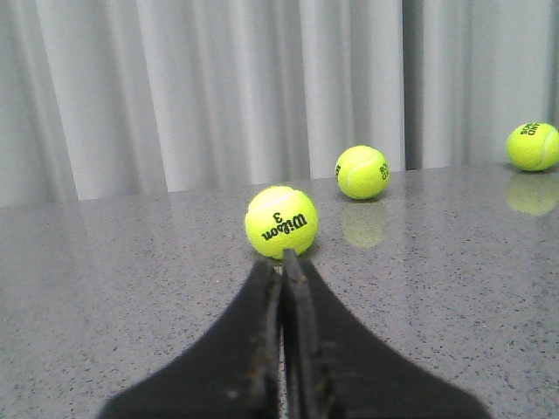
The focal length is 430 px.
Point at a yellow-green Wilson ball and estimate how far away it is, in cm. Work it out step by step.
Location: (281, 221)
Endpoints: (246, 230), (317, 213)
Span in pixels = √((317 − 246)² + (230 − 213)²) = 73 px
True span ≈ 6.7 cm
Distance = focal length × true span ÷ span in pixels = 430 × 6.7 ÷ 73 = 39.5 cm
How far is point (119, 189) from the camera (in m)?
0.686
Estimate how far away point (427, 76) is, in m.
0.625
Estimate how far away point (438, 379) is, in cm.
6.5
